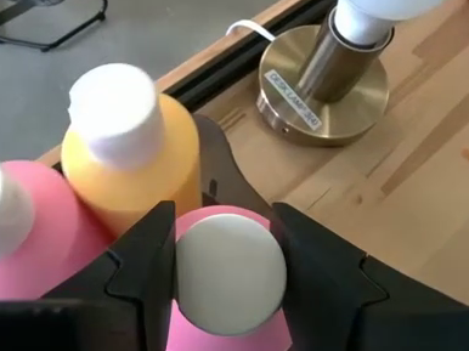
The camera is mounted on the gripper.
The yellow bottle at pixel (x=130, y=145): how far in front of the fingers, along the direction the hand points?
1.3 cm
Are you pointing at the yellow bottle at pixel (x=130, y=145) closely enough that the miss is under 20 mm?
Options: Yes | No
No
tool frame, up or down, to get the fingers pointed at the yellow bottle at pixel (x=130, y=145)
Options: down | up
up
